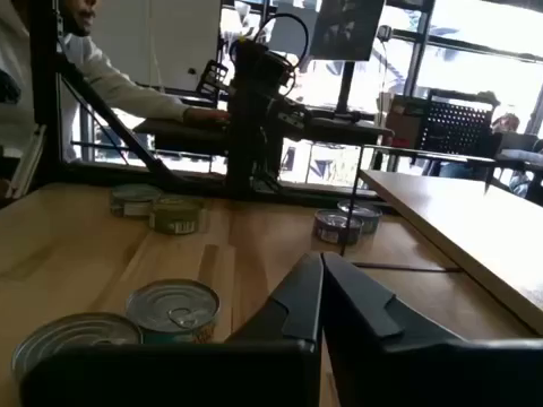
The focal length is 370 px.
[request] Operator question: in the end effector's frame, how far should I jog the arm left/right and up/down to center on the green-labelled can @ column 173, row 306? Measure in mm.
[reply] 119 mm left, then 153 mm down
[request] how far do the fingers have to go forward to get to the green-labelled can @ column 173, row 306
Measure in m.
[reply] Approximately 0.189 m
